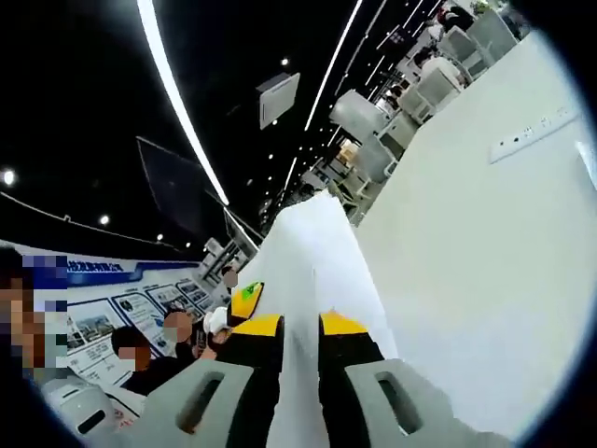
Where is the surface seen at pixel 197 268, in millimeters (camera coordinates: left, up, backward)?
(2825, -1146, -4859)

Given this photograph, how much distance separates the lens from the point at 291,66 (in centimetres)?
277.6

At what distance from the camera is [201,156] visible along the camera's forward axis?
7.993 feet

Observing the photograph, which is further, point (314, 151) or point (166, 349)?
point (314, 151)

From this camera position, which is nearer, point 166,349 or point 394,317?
point 394,317

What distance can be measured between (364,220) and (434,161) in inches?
11.59

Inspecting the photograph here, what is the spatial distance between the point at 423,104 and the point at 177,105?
3415 mm

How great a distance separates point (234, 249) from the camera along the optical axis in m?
5.015

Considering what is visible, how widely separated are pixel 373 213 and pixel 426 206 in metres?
0.272

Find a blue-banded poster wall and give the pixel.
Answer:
[93, 317]

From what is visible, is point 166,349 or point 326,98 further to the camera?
point 326,98

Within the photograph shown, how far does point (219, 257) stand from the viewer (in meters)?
4.731

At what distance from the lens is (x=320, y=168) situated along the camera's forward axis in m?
5.490

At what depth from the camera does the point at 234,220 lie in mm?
688

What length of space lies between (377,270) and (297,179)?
5.841 m

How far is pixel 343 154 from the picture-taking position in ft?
17.466

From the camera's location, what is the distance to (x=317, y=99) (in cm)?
433.2

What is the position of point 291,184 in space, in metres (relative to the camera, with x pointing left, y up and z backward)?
(0.233, 1.323, -5.986)
